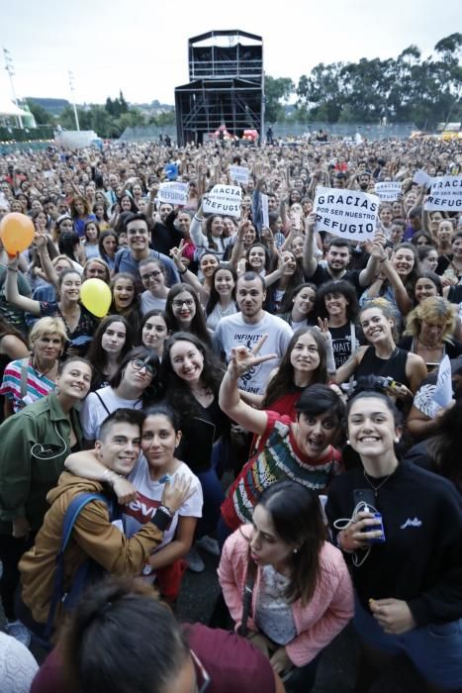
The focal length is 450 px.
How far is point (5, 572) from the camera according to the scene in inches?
100

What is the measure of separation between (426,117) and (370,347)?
284 feet

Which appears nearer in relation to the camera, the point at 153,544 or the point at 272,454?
the point at 153,544

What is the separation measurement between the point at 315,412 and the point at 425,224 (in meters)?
5.43

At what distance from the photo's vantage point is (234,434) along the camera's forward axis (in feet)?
10.9

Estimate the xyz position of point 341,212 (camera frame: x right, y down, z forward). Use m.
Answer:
(1.16, -1.41, 4.71)

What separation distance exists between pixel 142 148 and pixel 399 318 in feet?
87.5

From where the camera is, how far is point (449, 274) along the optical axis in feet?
15.6

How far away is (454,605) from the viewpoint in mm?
1746

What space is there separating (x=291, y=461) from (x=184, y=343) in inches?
42.7

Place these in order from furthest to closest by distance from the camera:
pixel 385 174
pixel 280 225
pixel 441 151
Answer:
pixel 441 151, pixel 385 174, pixel 280 225

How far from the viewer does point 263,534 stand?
1.72 meters

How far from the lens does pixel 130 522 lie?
7.35ft

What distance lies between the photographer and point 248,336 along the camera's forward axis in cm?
362

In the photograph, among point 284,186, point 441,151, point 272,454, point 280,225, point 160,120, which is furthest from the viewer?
point 160,120

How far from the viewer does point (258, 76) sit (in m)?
35.6

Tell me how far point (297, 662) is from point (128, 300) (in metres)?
3.11

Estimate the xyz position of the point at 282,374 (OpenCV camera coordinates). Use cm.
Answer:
(34, 18, 293)

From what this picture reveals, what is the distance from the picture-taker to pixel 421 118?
74750mm

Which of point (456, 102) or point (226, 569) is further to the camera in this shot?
point (456, 102)

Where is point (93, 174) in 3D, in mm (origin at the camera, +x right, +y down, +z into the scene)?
(-4618, -5764, 15062)

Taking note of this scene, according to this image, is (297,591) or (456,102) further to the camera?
(456,102)

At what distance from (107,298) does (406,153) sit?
2332 cm
